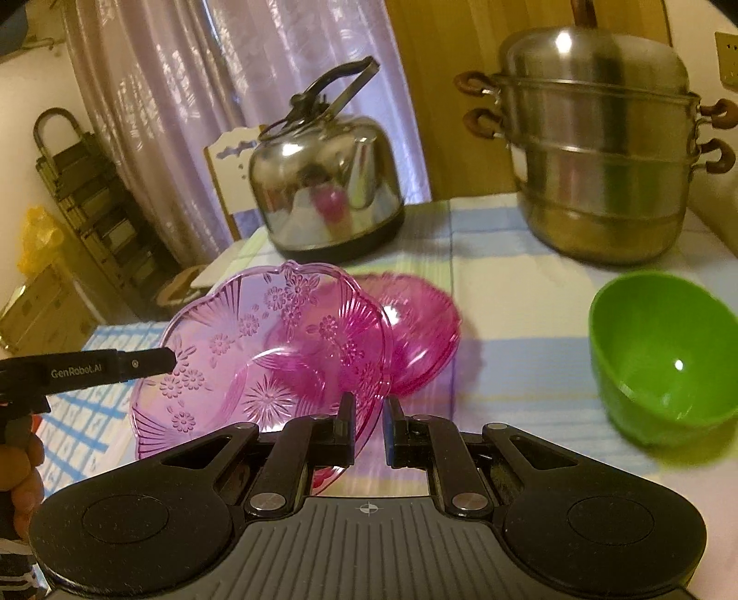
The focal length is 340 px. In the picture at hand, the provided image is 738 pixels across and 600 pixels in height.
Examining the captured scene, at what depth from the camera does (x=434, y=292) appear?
32.1cm

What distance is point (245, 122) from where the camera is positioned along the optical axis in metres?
1.27

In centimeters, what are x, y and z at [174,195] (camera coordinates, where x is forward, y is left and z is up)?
(160.7, 106.0, 69.3)

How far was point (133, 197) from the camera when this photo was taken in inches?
66.42

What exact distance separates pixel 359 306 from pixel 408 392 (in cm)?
9.1

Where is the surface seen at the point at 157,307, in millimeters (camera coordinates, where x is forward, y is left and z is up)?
(1713, 1184, 74)

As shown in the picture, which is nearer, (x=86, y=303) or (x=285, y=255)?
(x=285, y=255)

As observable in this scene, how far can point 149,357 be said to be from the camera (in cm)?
17.3

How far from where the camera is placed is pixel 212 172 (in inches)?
54.85

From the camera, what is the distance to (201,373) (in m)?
0.20

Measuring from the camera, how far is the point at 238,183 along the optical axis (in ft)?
4.59

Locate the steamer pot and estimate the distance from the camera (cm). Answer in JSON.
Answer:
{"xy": [600, 153], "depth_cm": 24.6}

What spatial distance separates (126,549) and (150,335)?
3.883 ft

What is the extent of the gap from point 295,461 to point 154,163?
6.611 feet

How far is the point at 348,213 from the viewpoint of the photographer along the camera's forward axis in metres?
0.43

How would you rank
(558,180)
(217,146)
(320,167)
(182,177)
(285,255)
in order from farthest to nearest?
1. (182,177)
2. (217,146)
3. (285,255)
4. (320,167)
5. (558,180)

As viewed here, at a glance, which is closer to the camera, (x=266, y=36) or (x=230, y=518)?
(x=230, y=518)

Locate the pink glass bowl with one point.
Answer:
(258, 360)

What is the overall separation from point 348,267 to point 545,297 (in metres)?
0.26

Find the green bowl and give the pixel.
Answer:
(664,356)
